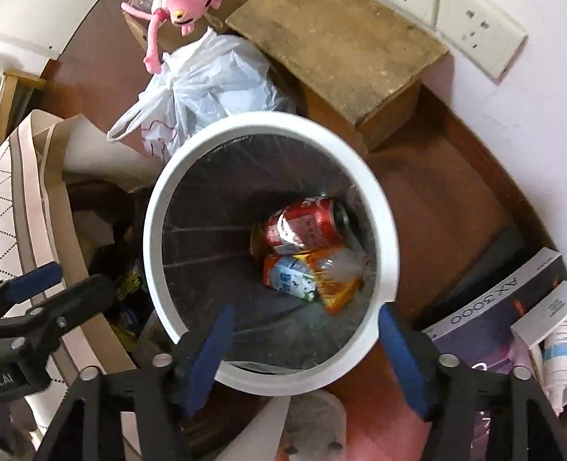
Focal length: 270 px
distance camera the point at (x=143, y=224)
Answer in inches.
I'd estimate 22.0 inches.
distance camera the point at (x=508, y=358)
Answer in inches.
I'd estimate 10.4 inches.
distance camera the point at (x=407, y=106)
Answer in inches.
I'd estimate 13.8 inches.
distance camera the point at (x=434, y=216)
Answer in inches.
I'd estimate 15.6 inches.
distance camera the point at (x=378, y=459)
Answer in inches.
I'd estimate 16.3 inches.
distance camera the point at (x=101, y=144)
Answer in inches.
I'd estimate 17.1 inches.
